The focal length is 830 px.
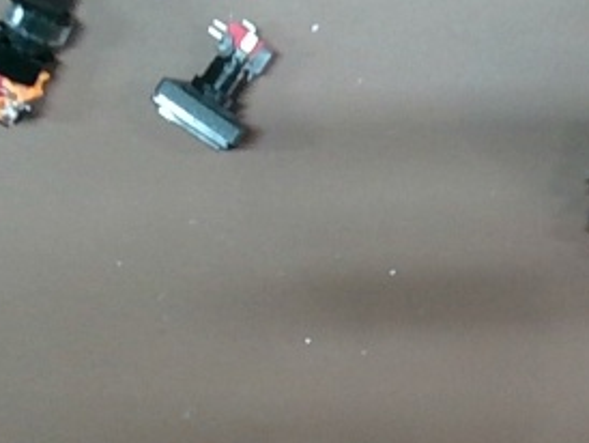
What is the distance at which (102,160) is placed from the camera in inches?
19.53

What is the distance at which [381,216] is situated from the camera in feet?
1.57

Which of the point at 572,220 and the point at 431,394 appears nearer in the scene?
the point at 572,220

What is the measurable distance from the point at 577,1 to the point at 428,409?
254 mm

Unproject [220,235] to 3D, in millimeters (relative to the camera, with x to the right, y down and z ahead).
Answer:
(-42, 8, 497)

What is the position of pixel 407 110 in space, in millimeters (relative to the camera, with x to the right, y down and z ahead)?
(64, -61, 461)

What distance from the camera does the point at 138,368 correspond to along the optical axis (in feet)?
1.73

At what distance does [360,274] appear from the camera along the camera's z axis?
19.28 inches

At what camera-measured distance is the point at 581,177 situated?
455 millimetres

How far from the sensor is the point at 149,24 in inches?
18.55

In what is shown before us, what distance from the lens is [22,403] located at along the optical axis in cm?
54.6

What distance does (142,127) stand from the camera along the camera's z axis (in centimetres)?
48.7

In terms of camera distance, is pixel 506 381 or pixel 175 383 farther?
pixel 175 383

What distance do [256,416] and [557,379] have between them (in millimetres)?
188

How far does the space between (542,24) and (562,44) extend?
0.049 feet

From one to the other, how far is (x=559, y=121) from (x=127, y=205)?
25.3cm

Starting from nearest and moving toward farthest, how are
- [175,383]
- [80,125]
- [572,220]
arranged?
1. [572,220]
2. [80,125]
3. [175,383]

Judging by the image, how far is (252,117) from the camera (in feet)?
1.56

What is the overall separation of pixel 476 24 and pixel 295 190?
0.449ft

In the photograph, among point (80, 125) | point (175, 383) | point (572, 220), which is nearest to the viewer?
point (572, 220)

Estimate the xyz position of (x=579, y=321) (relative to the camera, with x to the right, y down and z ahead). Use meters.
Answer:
(0.169, 0.059, 0.476)

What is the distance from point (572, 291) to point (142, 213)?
0.26 meters
